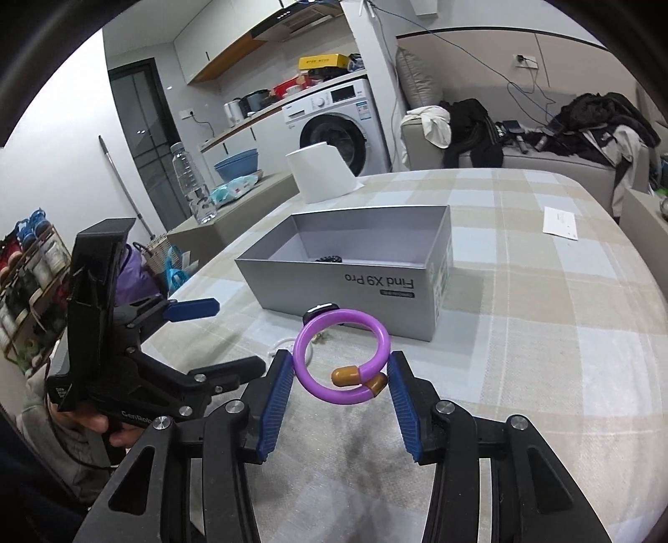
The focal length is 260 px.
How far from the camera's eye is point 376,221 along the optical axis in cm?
24.5

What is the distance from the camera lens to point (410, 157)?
109.7 centimetres

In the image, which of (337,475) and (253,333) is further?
(253,333)

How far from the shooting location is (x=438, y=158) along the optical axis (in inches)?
40.01

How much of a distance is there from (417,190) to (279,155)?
5.191 ft

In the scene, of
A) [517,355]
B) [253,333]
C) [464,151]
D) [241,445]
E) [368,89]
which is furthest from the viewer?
[368,89]

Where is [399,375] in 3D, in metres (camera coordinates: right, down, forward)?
(0.023, 0.033, 0.095)

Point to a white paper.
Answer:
[561, 223]

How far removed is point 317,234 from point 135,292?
1.231 meters

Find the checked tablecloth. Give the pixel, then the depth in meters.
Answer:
(542, 334), 0.145 meters

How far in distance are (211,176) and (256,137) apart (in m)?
0.786

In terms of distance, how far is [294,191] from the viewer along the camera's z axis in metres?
0.693

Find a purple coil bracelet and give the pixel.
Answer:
(340, 359)

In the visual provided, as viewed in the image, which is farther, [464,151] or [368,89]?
[368,89]

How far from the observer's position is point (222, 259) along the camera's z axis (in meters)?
0.431

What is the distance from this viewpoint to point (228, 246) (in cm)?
47.4

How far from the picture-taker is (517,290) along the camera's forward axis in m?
0.185

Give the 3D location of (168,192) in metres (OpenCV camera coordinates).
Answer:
(-1.564, -0.881, 1.824)

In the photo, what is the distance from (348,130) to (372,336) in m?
1.404

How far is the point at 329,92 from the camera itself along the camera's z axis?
116.9 centimetres
